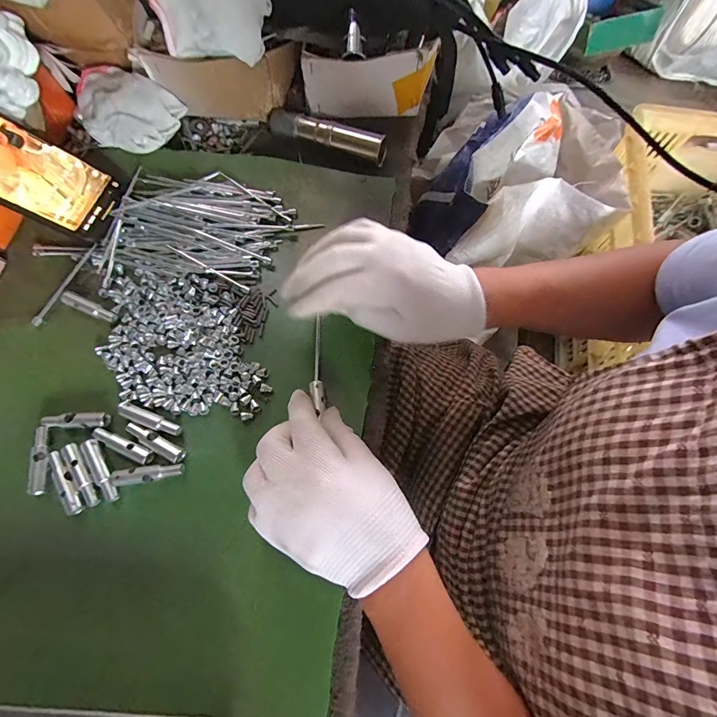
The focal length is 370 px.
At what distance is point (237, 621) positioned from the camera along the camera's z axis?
0.256 metres

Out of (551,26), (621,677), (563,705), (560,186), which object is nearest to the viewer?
(621,677)

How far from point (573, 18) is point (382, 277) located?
0.977 metres

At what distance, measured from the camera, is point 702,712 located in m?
0.139

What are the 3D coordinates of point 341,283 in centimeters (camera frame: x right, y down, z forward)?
(-1.2, -5.1, 25.6)

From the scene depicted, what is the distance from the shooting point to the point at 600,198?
550mm

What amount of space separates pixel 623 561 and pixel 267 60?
0.468 m

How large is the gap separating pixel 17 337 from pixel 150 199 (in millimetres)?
170

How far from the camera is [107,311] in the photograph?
0.327 m

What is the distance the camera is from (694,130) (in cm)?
58.5

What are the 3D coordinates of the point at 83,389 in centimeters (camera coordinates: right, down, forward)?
(-23.2, 2.6, 31.4)

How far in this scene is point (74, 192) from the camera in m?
0.345

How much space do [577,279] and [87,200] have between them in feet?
1.449

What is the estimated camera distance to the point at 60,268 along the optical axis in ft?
1.148

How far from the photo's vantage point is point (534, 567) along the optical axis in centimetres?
23.8

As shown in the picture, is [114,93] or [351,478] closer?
[351,478]

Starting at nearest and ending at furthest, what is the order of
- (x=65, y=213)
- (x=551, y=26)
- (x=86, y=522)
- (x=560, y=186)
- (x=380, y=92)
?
1. (x=86, y=522)
2. (x=65, y=213)
3. (x=380, y=92)
4. (x=560, y=186)
5. (x=551, y=26)

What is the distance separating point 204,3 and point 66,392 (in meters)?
0.352

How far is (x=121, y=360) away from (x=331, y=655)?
0.911 ft

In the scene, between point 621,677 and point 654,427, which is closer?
point 621,677

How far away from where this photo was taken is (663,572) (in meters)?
0.171

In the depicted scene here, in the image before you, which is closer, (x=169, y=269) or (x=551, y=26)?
(x=169, y=269)

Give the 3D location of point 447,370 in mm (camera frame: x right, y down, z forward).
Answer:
(108, 15, 454)
